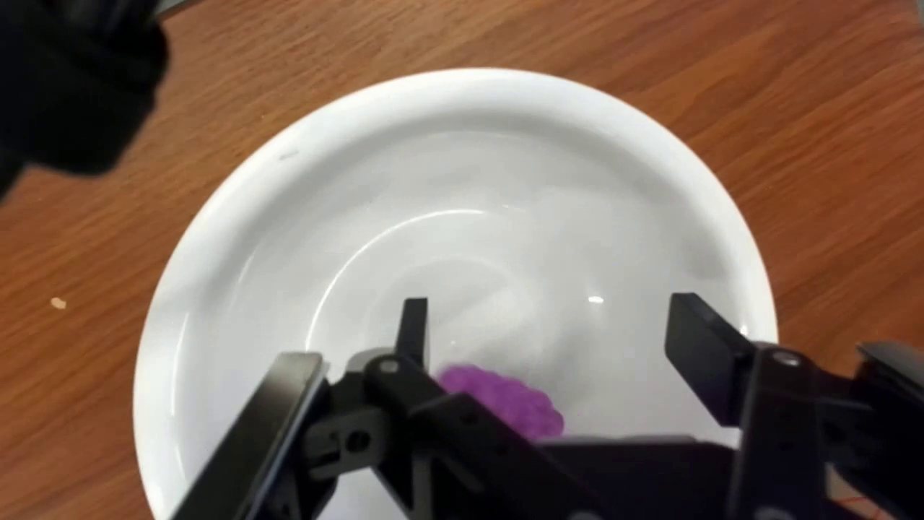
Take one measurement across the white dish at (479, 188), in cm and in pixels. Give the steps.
Real size ≈ 18.6 cm
Edge pixels: (148, 316), (750, 234)
Size in the image = √((750 - 148)² + (316 - 234)²) = 608 px
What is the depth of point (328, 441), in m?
0.11
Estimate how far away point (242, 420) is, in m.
0.10
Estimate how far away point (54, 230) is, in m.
0.20
